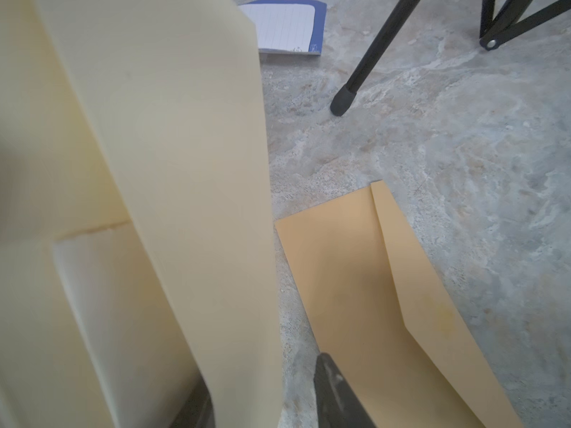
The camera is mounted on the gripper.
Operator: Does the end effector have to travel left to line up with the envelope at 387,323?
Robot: Nope.
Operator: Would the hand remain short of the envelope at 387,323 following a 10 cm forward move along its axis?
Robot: Nope.
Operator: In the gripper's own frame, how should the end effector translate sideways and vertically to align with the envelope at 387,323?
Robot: Right by 9.2 cm; down by 6.2 cm.
